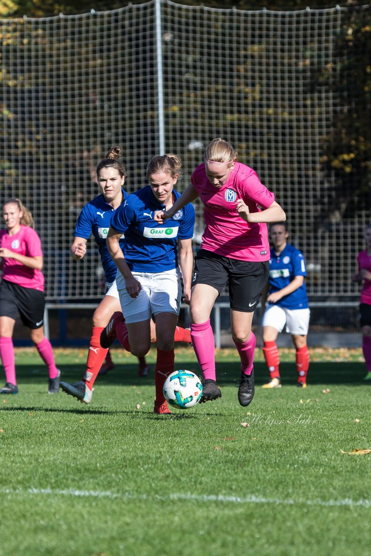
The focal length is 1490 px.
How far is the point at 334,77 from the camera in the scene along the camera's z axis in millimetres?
36939

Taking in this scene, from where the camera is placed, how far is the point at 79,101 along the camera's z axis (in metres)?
38.0

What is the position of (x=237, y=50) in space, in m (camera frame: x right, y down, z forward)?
(1.30, -5.70, 37.41)

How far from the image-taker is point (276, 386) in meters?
20.1

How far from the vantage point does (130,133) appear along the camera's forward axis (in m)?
37.0

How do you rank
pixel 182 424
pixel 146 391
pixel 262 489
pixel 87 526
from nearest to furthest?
pixel 87 526
pixel 262 489
pixel 182 424
pixel 146 391

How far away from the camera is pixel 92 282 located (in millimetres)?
36249

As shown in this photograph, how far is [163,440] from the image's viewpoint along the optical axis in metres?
9.77

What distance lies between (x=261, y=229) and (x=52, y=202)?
25827 mm

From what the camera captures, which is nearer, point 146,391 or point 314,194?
point 146,391

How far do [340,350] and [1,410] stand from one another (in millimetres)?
23146

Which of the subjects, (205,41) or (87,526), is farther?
(205,41)

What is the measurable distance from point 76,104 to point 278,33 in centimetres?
537

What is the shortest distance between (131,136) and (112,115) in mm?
976

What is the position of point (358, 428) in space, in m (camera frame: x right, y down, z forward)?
(1.30, 1.13, 11.20)

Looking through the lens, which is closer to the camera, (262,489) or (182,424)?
(262,489)

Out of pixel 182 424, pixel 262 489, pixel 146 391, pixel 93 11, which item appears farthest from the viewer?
pixel 93 11

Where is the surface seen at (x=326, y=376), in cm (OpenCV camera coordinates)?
(223, 157, 2364)

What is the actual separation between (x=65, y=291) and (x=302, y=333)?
16552 mm

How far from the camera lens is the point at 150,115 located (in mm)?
36843

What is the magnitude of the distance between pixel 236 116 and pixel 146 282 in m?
24.3

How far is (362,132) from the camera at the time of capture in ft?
122

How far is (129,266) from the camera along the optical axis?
1281 centimetres
